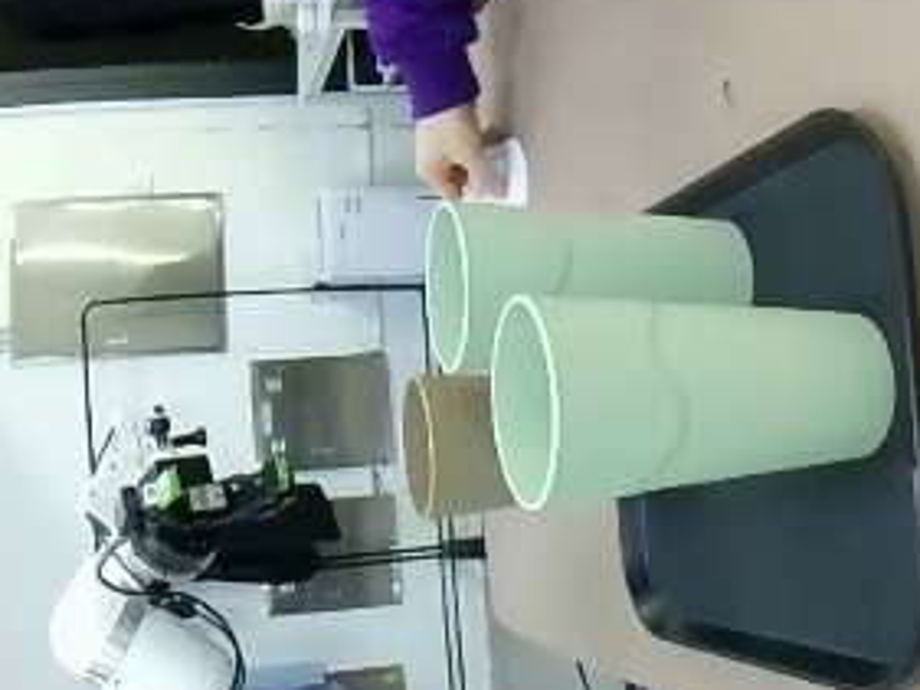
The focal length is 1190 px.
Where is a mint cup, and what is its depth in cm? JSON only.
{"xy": [623, 394], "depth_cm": 44.5}
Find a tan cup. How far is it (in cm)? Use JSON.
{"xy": [450, 426], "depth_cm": 66.8}
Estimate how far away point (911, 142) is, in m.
0.466
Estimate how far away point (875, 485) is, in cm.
51.2
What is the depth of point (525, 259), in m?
0.554
